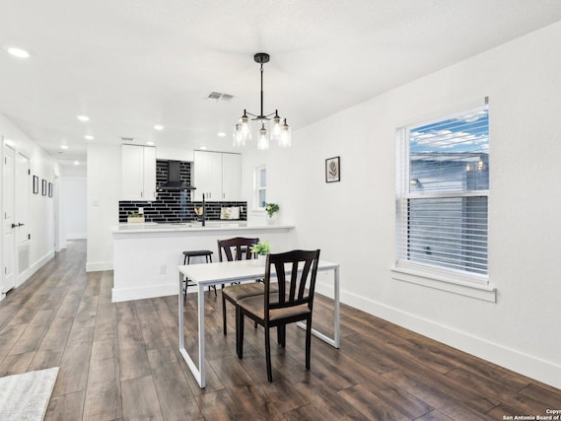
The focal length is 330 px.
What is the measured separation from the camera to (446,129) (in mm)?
2966

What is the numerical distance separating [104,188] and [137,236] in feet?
8.77

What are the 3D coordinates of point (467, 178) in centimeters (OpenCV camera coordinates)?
(158, -27, 281)

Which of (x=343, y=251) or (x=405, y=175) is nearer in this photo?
(x=405, y=175)

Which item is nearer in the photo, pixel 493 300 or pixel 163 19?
pixel 163 19

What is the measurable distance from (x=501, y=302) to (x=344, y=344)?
1255mm

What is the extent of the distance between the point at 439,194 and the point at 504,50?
3.93 ft

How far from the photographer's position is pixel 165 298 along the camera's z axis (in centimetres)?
425

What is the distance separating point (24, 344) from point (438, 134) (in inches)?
162

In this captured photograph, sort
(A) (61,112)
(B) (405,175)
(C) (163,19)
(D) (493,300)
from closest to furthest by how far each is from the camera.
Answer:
(C) (163,19), (D) (493,300), (B) (405,175), (A) (61,112)

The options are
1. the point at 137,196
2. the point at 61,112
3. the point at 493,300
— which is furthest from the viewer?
the point at 137,196

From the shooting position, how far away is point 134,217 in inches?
247

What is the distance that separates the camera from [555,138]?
2238 mm

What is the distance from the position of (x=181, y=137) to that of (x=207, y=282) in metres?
3.95

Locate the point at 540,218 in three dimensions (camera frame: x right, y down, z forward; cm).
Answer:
(180, 5, 231)

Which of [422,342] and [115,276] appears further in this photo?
[115,276]

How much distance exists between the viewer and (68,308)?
151 inches

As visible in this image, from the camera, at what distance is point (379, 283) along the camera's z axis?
3580 mm

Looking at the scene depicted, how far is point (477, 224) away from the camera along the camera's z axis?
2741 millimetres

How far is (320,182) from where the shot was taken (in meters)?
4.49

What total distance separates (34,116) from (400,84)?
4.50 m

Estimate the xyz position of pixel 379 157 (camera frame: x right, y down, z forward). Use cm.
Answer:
(106, -58, 356)

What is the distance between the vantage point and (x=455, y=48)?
2534 millimetres
